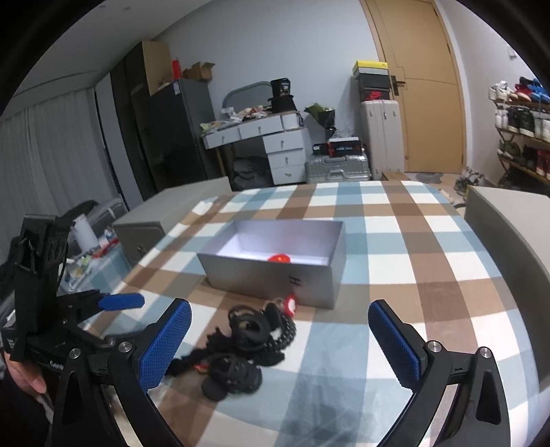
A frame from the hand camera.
I'd like to know the distance between the checked bedspread at pixel (395, 241) and the box at pixel (248, 275). Measure in cm.
23.7 centimetres.

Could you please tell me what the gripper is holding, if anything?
Nothing; the gripper is empty.

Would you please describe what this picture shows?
A gripper with blue-padded fingers reaches over a bed with a checked cover, where a grey open box and a cluster of rounded black items sit, in a room with a white desk, dark cabinets, a wooden door and a shoe rack.

